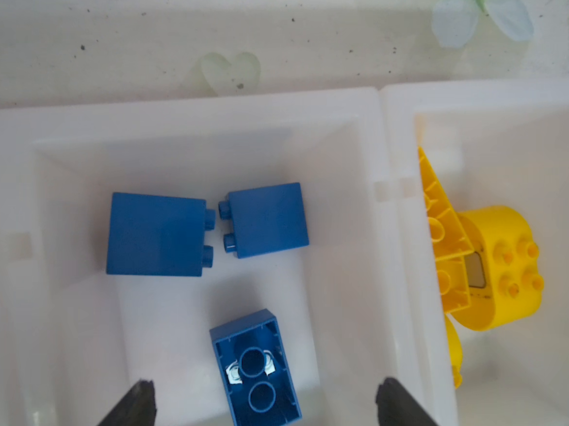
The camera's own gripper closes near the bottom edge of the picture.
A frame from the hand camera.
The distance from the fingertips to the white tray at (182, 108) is 85 mm.
